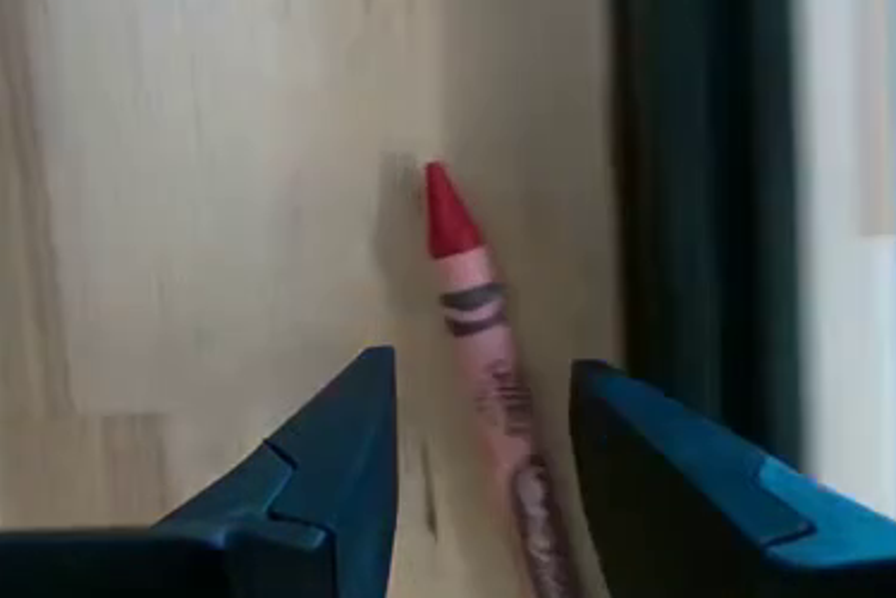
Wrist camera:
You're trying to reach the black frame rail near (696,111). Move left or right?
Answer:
Right
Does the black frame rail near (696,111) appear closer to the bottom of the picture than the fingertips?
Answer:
No
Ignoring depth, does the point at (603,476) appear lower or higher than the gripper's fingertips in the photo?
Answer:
Lower
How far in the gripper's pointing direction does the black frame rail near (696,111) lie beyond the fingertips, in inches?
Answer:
0.5 inches
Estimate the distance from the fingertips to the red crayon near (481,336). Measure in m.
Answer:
0.011 metres
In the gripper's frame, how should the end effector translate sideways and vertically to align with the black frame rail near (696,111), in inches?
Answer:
1.0 inches to the right / 1.4 inches up
